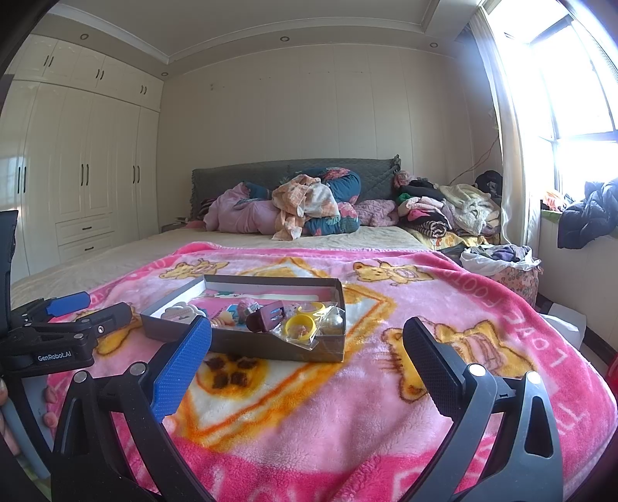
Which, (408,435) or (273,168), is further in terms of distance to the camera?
(273,168)

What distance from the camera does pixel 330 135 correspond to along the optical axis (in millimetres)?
2250

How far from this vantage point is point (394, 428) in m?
0.154

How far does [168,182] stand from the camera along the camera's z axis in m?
2.583

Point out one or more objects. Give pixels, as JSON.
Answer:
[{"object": "crinkled clear plastic bag", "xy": [313, 328]}]

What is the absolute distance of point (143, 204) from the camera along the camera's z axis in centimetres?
243.6

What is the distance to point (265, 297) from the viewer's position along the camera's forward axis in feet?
1.529

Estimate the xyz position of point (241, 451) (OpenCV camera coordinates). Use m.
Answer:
(-0.055, 0.170, 0.144)

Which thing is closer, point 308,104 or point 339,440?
point 339,440

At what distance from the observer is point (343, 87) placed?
210.6cm

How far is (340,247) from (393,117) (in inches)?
76.70

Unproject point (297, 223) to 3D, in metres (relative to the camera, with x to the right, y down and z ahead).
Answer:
(-0.056, -0.176, 1.371)

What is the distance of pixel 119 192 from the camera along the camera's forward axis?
6.581 feet

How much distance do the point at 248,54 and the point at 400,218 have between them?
2654 mm

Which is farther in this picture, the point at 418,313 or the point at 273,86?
the point at 273,86

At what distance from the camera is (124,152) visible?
196.4 centimetres

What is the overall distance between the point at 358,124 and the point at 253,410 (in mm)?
2564

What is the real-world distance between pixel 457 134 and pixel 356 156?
125.1cm
